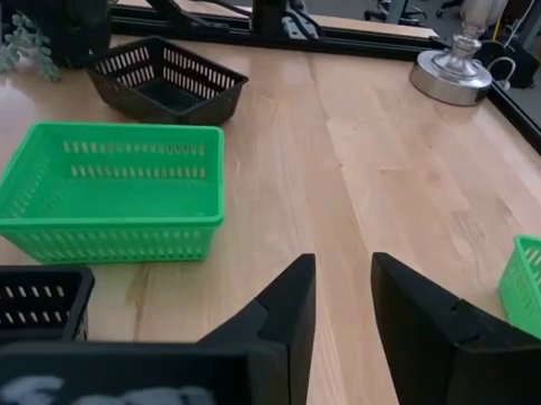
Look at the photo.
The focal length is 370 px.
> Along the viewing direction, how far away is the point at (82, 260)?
approx. 0.281 meters
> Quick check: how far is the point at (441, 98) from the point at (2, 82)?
approx. 0.580 meters
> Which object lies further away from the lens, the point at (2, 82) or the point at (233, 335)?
the point at (2, 82)
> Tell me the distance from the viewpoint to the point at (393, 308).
approx. 0.081 meters
